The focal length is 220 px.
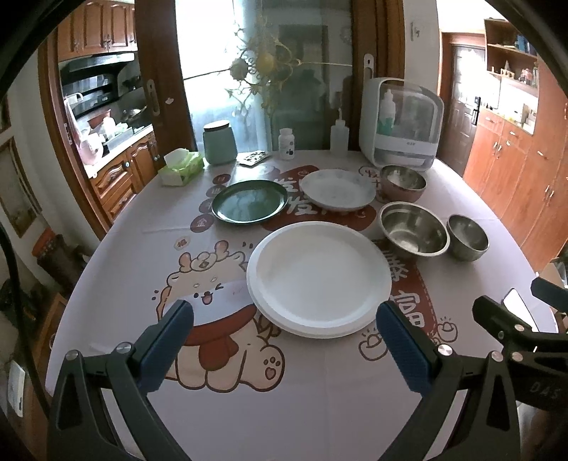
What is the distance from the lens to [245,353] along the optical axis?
0.259 metres

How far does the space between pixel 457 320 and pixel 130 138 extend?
2.099 meters

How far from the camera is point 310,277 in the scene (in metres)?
0.346

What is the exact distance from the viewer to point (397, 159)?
0.585 meters

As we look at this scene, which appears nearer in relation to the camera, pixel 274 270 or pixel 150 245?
pixel 274 270

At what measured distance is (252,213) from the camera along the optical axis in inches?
18.42

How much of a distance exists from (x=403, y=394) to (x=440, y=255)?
28.2 centimetres

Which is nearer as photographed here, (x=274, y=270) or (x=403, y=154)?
(x=274, y=270)

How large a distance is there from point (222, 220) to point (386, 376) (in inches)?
15.88

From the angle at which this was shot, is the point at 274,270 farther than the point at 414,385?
Yes

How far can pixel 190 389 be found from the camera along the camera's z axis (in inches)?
8.57

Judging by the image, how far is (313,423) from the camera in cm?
18.6

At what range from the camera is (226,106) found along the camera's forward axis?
67.5cm

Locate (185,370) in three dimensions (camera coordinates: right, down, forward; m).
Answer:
(-0.132, 0.176, 0.236)

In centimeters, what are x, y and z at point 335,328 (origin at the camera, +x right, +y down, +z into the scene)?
(6.8, 11.4, 26.0)

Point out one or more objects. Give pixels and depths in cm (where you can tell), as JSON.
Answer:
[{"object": "small steel bowl", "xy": [467, 238], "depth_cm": 34.3}, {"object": "white cabinet-like appliance", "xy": [405, 122], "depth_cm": 52.6}, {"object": "pink-sided steel bowl", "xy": [403, 183]}, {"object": "squeeze bottle", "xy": [339, 137], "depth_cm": 64.3}, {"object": "pill bottle", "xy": [287, 144], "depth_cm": 64.0}, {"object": "green canister", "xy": [219, 143], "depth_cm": 63.6}]

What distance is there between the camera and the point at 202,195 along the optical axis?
54.9 cm

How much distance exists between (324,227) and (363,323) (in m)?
0.200
